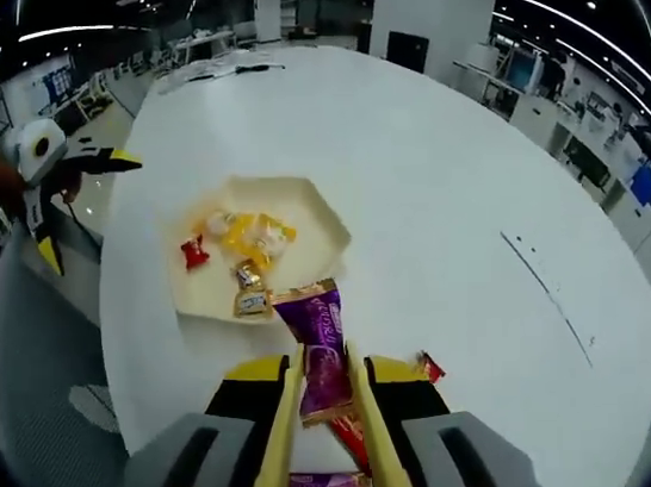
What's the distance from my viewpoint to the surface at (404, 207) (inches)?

13.8 in

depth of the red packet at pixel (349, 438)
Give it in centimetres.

16.5 cm

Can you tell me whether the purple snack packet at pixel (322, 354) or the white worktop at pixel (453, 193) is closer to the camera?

the purple snack packet

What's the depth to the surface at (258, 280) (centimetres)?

25.7 cm

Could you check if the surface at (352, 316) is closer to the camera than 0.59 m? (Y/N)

Y

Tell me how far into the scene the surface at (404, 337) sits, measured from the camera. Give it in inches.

9.3 in

